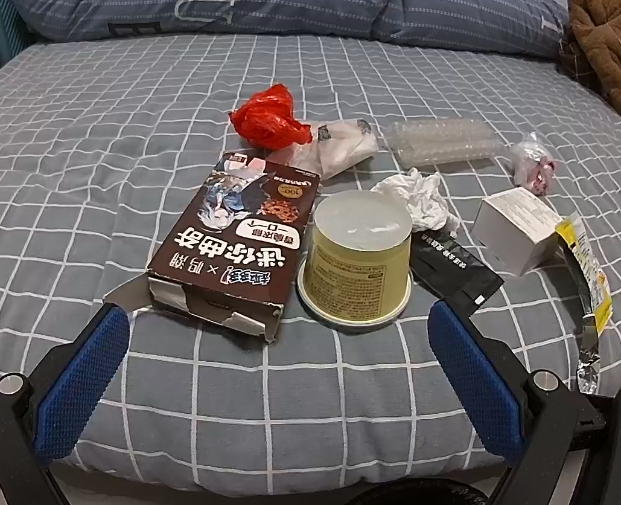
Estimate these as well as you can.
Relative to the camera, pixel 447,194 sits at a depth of 15.0 in.
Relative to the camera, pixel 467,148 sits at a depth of 15.4 in.
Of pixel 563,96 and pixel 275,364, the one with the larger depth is pixel 563,96.
